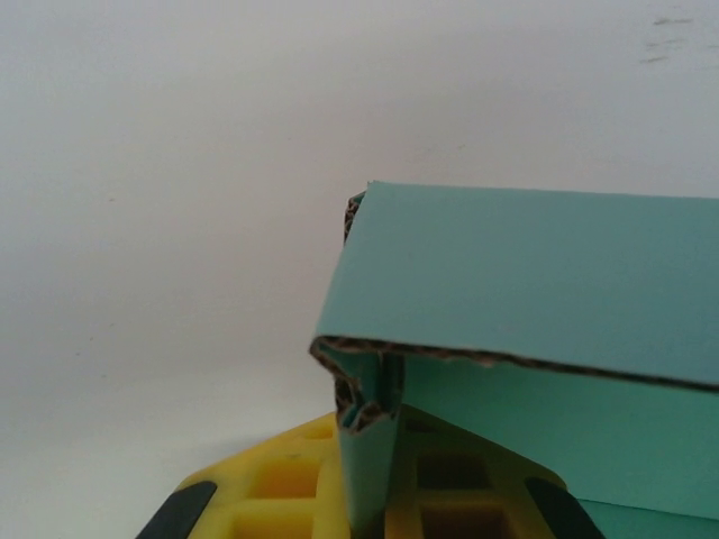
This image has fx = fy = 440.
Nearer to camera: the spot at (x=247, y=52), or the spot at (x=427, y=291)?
Comparing the spot at (x=247, y=52) with the spot at (x=427, y=291), the nearer to the camera is the spot at (x=427, y=291).
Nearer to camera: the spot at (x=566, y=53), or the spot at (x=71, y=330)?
Comparing the spot at (x=566, y=53) with the spot at (x=71, y=330), the nearer to the camera is the spot at (x=71, y=330).
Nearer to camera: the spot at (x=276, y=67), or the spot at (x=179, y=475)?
Comparing the spot at (x=276, y=67) with the spot at (x=179, y=475), the nearer to the camera is the spot at (x=179, y=475).
